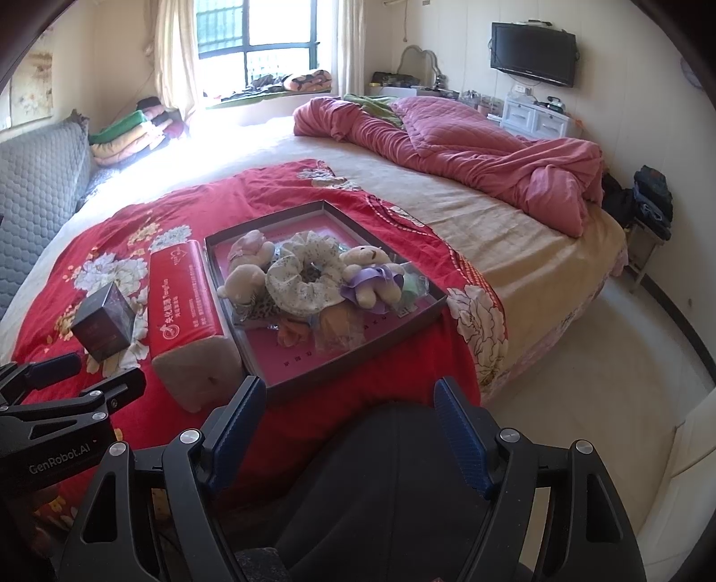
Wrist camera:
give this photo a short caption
a tray of soft toys on a bed in a sunlit bedroom.
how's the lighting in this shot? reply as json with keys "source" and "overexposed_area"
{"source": "daylight from the window", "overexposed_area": "the window and the part of the bed near it"}
How far does the cream teddy seen at 244,278 lie from the point of view of this shot in mm? Digits only.
257
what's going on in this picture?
black gripper arms reach in at the bottom of a bedroom scene, where a shallow box of plush toys sits on a red floral blanket beside a red and white package and a small dark box.
